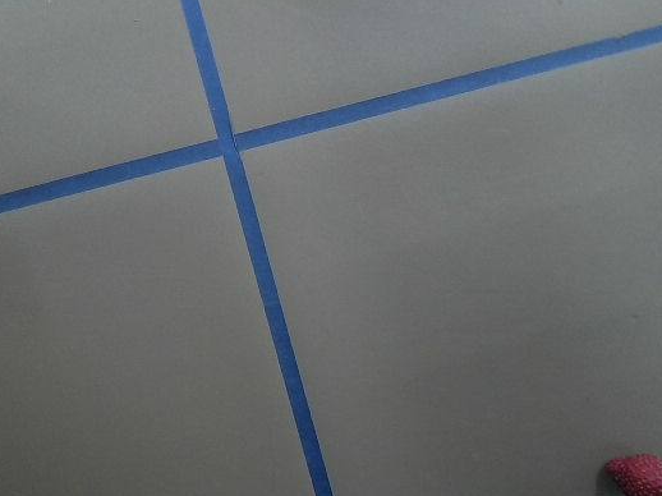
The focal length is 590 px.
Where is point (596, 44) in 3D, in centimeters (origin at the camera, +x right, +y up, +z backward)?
(15.4, 11.9, -35.1)

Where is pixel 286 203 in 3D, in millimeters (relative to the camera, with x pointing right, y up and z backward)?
(-25, 25, -341)

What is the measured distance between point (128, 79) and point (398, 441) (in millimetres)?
259

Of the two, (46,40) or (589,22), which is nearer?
(46,40)

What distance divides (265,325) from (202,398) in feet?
0.18

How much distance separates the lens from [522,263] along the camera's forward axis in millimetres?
352

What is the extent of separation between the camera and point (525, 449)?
14.00 inches

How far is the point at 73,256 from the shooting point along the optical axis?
1.092 ft

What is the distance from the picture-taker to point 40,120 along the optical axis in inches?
12.96

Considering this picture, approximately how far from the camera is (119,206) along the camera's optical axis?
334mm

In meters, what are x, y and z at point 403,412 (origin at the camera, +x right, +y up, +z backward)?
(0.042, -0.097, -0.350)

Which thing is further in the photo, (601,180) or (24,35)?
(601,180)

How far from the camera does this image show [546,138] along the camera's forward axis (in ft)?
1.15

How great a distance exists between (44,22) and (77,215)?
0.11m

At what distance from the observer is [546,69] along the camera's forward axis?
34.9cm

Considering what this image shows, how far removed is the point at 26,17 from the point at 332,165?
0.19 m

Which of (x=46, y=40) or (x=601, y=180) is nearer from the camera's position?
(x=46, y=40)

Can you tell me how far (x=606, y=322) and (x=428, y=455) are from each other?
0.13 m

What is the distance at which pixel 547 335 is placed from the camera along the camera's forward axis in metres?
0.35

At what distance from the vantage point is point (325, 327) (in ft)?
1.13

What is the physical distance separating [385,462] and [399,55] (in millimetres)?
237
